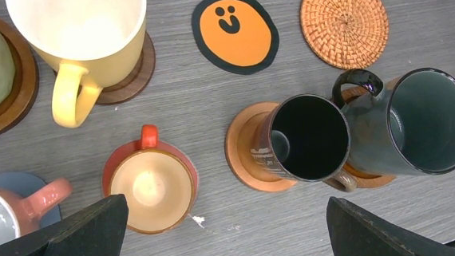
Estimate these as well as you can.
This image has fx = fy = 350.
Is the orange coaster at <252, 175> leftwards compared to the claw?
no

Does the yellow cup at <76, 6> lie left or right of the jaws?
left

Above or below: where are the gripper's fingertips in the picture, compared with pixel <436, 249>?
above

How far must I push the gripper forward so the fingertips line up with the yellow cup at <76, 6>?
approximately 6.7in

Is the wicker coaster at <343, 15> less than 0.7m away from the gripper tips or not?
yes

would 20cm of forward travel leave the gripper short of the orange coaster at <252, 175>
no

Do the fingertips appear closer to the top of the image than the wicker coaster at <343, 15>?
no

